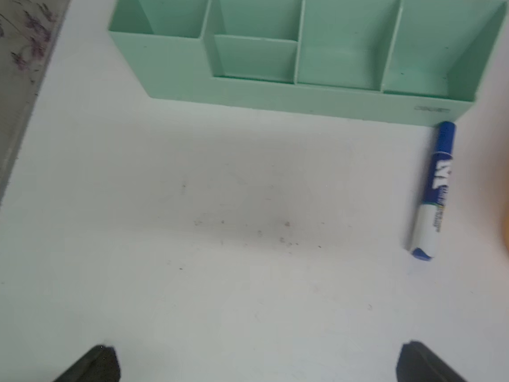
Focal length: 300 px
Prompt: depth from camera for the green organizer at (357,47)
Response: 299 millimetres

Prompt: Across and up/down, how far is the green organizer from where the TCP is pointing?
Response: 96 millimetres to the right, 70 millimetres up

